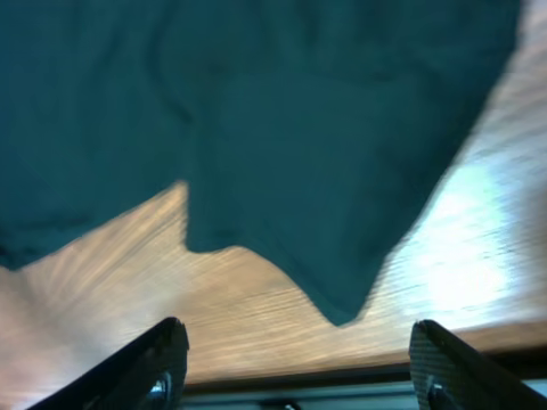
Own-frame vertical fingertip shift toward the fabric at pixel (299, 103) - Up
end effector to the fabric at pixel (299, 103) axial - 140 mm
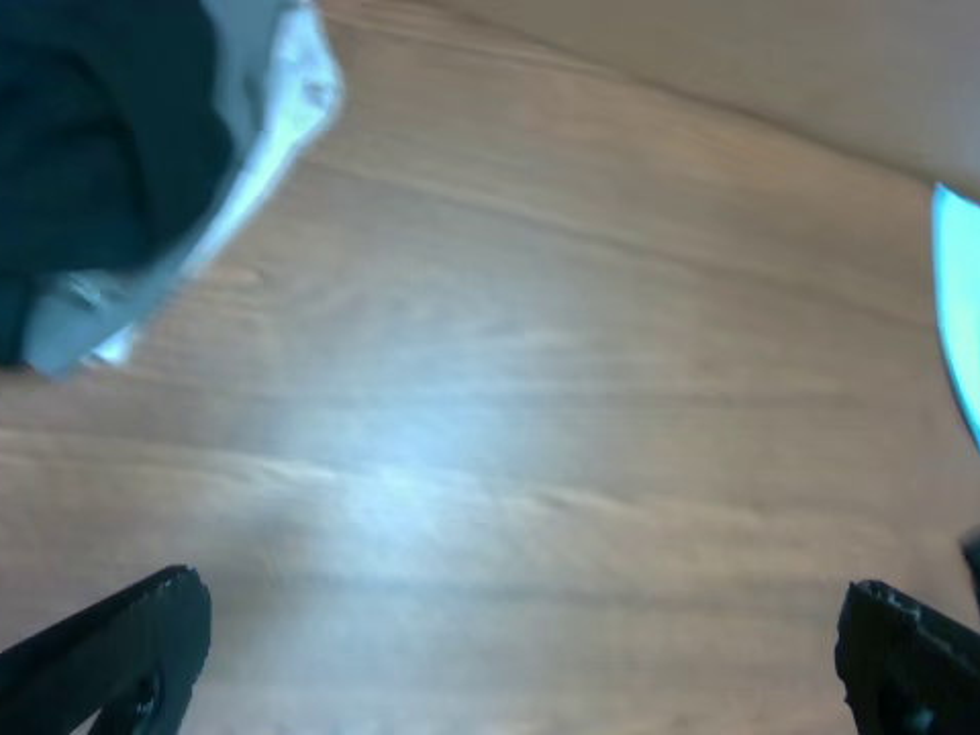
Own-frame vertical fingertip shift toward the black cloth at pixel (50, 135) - Up
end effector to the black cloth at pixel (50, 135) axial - 237 mm
